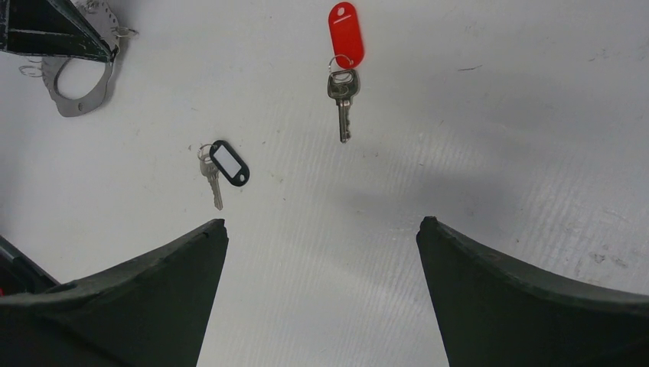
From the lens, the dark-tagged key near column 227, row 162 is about 0.29 m away.
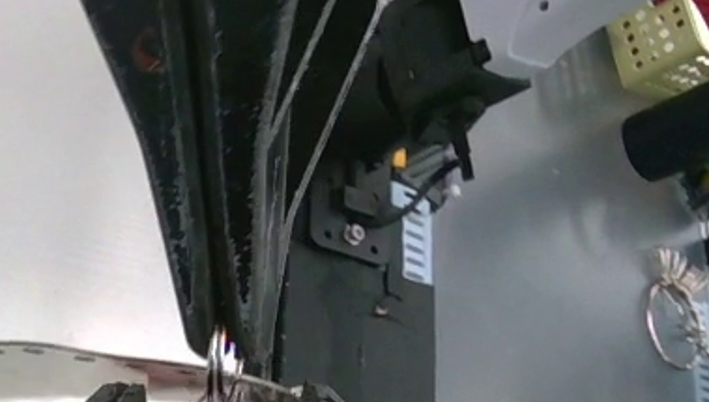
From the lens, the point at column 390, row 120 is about 0.55 m away.
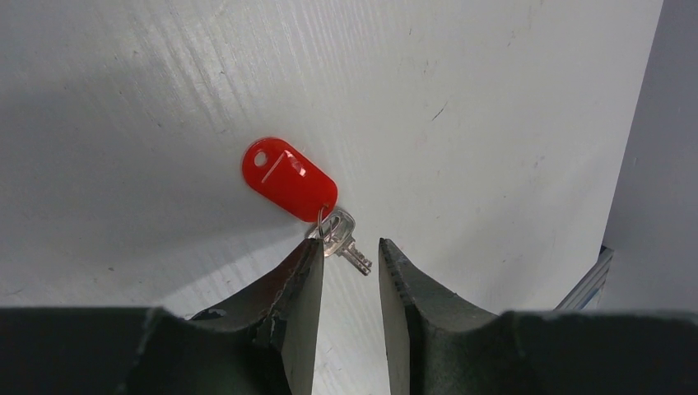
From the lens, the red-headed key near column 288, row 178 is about 0.15 m away.
